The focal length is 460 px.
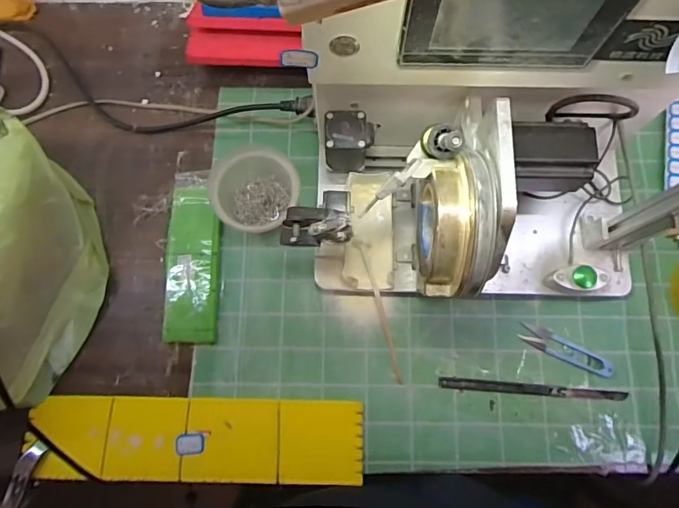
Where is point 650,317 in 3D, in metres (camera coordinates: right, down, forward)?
(0.334, 0.068, 0.489)

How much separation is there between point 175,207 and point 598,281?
474 millimetres

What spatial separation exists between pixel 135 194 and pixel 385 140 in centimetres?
31.0

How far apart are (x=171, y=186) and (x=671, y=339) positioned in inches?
23.40

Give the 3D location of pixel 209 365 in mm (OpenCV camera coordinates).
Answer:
(-142, 122, 499)

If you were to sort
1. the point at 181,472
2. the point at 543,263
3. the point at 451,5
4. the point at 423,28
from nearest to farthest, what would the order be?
the point at 423,28 → the point at 451,5 → the point at 181,472 → the point at 543,263

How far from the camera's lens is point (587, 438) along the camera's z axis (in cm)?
48.1

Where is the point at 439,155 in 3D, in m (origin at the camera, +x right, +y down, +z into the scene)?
(0.078, -0.078, 0.359)

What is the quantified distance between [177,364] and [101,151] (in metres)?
0.28

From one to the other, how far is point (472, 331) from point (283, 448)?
23.9 centimetres

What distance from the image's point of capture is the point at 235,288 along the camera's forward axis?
1.708 ft

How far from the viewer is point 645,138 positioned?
0.57 meters

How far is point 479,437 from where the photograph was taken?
483 mm

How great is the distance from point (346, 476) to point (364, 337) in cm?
14.2

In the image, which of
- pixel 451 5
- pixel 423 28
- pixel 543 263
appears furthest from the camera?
pixel 543 263

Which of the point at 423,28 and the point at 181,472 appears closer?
the point at 423,28

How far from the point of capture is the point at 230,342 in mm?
505

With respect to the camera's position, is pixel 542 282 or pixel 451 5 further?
pixel 542 282

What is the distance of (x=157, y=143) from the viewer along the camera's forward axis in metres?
0.57

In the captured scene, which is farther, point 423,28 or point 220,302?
point 220,302

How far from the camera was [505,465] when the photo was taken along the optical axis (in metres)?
0.48

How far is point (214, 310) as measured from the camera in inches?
20.10

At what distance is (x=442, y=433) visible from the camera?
0.48 m
